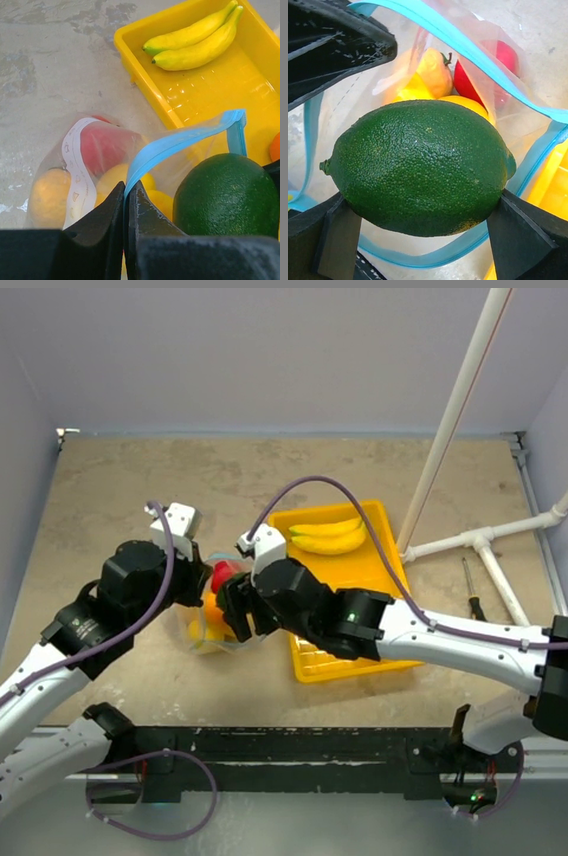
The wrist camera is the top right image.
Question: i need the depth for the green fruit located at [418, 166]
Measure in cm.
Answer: 9

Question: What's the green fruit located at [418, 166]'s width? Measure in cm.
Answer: 6

